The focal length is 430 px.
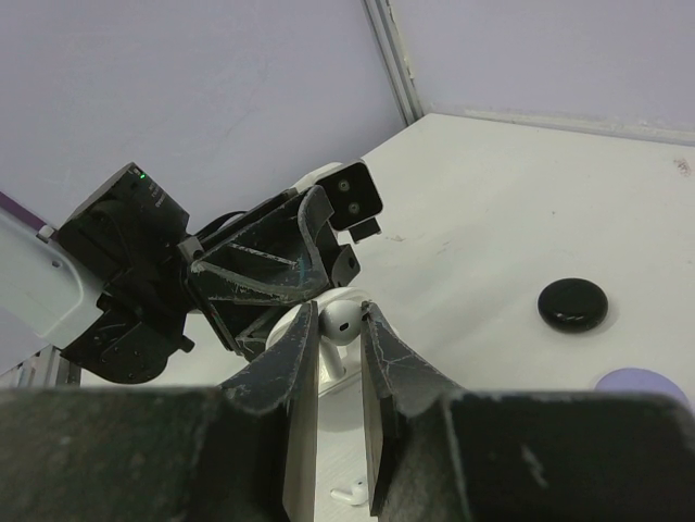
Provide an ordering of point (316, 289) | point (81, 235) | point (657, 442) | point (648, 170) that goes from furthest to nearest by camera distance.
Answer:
point (648, 170)
point (81, 235)
point (316, 289)
point (657, 442)

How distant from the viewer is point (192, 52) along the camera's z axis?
618 millimetres

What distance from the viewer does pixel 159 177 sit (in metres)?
0.662

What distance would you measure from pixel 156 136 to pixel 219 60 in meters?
0.149

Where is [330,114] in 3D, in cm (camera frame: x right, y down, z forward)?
(-3.0, -26.1, 74.9)

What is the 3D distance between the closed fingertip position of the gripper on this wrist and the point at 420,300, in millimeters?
275

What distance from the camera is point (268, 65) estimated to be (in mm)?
672

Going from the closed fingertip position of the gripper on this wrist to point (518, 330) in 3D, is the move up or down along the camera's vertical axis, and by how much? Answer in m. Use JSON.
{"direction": "down", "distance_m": 0.038}

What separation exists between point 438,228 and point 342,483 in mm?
294

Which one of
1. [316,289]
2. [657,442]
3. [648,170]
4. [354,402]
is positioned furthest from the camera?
[648,170]

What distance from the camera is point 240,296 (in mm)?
194

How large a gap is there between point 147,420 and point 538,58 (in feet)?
2.031

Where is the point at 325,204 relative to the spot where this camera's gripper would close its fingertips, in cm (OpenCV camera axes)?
(-1.2, -5.2, 11.3)

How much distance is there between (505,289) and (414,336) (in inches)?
3.64

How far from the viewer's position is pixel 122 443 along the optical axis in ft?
0.104

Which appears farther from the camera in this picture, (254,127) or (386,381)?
(254,127)

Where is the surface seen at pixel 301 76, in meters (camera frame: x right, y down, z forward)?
(-0.077, -0.308, 0.702)

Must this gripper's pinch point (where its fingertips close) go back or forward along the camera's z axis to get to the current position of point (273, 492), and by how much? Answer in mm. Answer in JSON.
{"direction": "back", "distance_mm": 92}

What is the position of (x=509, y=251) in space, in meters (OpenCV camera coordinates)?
(0.160, -0.010, 0.417)

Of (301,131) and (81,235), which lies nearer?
(81,235)

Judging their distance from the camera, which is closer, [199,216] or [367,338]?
[367,338]

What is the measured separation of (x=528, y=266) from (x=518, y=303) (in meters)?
0.048

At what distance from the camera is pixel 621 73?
45.4 centimetres

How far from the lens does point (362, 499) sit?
0.930 feet

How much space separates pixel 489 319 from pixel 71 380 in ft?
1.874

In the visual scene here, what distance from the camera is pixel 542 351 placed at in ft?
1.048

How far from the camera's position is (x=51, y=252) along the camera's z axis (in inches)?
10.17
